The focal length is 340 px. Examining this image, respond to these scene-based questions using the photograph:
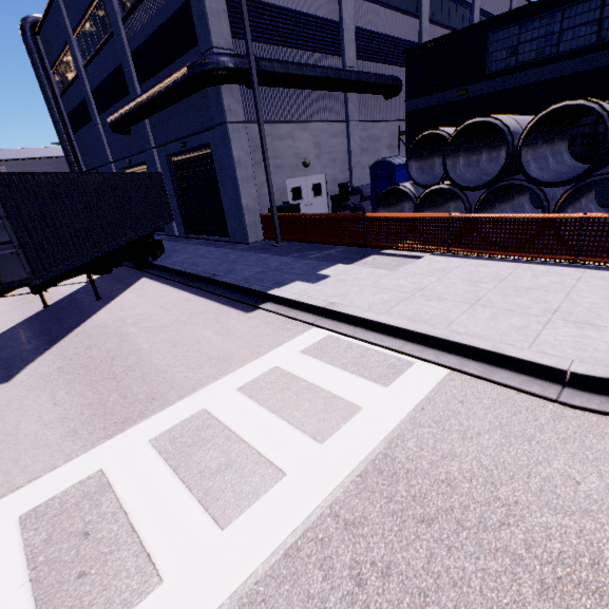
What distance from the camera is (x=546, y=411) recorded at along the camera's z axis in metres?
4.09

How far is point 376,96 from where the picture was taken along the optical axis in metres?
20.7

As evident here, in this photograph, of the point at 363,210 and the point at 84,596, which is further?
the point at 363,210

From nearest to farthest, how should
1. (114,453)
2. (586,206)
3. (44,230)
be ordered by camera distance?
(114,453)
(44,230)
(586,206)

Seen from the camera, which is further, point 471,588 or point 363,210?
point 363,210

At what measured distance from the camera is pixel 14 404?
5688 mm

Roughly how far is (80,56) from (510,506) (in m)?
32.0

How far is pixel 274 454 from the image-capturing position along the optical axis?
397cm

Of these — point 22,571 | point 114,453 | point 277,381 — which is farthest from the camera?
point 277,381

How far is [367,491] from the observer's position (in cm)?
336

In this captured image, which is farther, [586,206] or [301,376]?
[586,206]

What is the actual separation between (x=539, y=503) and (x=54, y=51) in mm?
37621

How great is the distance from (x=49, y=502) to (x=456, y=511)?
432cm

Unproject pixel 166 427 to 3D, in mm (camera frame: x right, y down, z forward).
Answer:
(-1924, 1728, 4654)

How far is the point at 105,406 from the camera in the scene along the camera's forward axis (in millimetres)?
5308

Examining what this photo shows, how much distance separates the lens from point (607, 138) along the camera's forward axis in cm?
815

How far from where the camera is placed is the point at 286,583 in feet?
8.78

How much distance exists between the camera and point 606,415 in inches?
154

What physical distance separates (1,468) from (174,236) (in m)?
19.1

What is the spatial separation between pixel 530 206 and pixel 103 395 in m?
16.3

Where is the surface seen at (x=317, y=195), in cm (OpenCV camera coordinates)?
(71, -600, 1898)

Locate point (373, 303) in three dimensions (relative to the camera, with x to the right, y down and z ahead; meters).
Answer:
(1.47, -0.01, 7.22)

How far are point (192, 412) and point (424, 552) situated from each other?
11.3 feet
